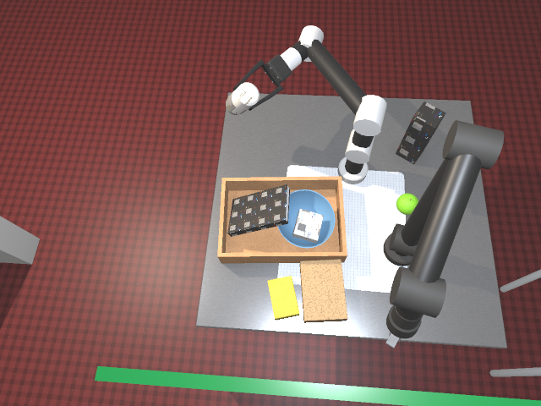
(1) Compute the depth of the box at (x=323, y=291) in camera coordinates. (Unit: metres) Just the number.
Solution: 1.18
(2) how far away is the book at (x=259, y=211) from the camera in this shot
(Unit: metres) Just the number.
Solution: 1.23
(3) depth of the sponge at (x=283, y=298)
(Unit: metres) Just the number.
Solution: 1.19
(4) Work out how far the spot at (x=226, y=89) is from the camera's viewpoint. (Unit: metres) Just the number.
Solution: 2.42
